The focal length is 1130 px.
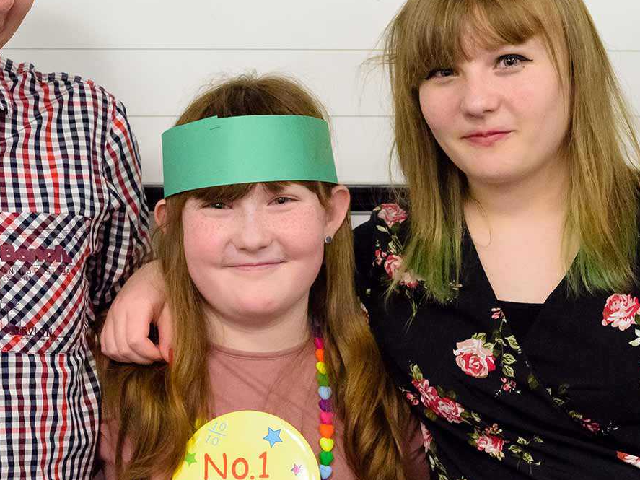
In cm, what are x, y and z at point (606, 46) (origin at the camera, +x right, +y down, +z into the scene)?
(47, -33, 197)

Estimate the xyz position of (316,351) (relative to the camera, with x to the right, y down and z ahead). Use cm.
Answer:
(-1, 15, 152)

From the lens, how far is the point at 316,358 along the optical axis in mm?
1519

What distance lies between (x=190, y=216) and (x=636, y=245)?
1.83 ft

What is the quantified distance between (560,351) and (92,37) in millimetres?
885

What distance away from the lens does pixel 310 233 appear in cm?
143

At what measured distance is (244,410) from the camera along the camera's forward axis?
4.86 feet

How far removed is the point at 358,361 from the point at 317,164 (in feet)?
0.87

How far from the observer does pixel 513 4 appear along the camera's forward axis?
1.43 meters

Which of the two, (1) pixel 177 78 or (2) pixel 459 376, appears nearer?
(2) pixel 459 376

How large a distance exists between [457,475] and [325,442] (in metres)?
0.17

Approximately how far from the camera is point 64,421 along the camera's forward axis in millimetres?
1408

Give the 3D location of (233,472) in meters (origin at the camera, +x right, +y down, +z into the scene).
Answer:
(-0.11, 0.30, 1.46)

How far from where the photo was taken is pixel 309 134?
1444 mm

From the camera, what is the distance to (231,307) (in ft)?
4.67

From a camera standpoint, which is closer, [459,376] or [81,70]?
[459,376]

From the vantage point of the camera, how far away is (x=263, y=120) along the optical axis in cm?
141

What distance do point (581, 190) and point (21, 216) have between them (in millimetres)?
708

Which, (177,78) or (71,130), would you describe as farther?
(177,78)

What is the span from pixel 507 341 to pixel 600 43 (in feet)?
1.31

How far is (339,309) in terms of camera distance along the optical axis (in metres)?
1.52
